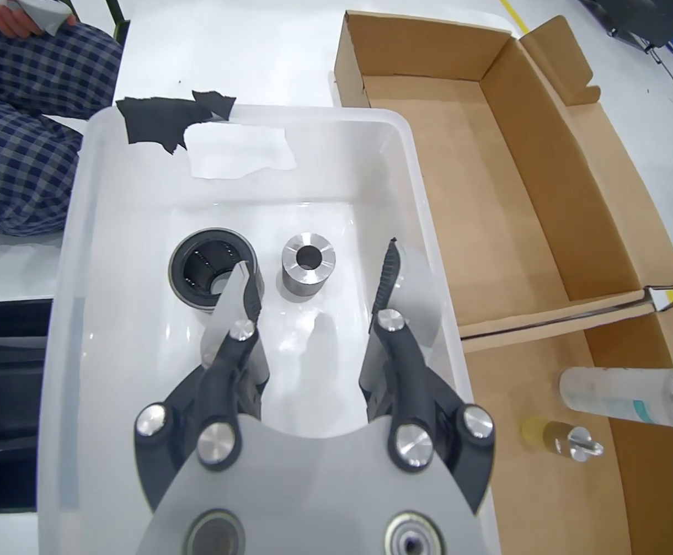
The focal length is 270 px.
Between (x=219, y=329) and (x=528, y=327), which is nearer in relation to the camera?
(x=219, y=329)

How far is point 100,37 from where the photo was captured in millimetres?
340

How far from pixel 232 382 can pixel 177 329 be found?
16.8 centimetres

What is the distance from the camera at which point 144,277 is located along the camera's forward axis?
0.663 ft

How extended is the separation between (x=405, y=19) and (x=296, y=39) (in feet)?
0.47

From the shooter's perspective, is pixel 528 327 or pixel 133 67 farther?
pixel 133 67

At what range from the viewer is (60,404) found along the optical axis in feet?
0.34

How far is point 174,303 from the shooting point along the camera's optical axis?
0.21 metres

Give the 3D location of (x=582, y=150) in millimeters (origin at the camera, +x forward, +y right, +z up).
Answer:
(244, 240, 123)

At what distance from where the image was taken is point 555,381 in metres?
0.25

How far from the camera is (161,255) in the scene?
21.6 cm

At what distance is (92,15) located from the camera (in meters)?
0.91

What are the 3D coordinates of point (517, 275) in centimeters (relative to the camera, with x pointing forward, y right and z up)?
(27.2, 18.3, 0.2)

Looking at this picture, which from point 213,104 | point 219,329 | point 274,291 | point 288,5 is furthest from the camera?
point 288,5

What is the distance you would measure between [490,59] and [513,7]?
2.49 meters

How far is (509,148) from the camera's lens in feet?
1.03

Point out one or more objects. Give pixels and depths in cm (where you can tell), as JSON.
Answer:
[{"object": "steel bushing", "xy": [308, 265], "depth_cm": 19.6}, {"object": "larger black linear bearing", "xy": [203, 268], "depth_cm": 17.8}, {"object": "white paper label", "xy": [238, 151], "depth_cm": 18.3}, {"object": "clear plastic bin", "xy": [418, 201]}]

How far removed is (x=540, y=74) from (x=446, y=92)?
105 millimetres
